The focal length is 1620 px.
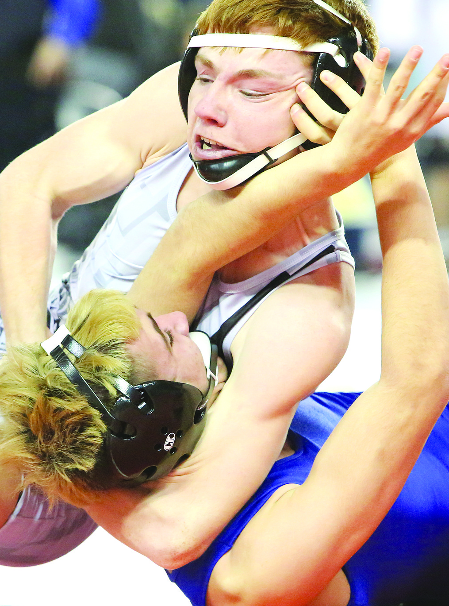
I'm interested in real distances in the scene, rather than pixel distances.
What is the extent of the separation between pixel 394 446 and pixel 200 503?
44 cm

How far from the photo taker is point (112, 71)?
1473 cm

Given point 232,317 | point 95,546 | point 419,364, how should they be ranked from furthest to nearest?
point 95,546
point 232,317
point 419,364

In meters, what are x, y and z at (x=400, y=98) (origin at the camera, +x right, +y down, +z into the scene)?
(0.32, -0.38, 2.98)

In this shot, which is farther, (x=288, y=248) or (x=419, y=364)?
(x=288, y=248)

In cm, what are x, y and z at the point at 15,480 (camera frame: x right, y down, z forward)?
(-52, 44, 401)

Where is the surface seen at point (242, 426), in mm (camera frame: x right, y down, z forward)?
(38, 262, 3454)

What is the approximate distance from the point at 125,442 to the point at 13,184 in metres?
1.32

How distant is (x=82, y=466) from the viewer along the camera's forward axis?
10.4 feet

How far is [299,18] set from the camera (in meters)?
3.39

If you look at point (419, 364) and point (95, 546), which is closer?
point (419, 364)

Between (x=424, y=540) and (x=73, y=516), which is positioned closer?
(x=424, y=540)

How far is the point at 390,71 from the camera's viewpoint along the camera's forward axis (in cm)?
1373

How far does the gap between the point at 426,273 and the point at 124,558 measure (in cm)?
270

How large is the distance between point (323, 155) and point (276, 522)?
733 millimetres

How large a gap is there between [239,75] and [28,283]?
1.08 meters

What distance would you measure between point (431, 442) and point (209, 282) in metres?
0.78

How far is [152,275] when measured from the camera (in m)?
3.81

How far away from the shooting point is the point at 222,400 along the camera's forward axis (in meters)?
3.62

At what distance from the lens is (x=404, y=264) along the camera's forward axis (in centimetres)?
338

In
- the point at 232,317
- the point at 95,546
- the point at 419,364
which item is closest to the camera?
the point at 419,364

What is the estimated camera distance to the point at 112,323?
11.1 ft

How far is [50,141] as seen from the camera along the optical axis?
437cm
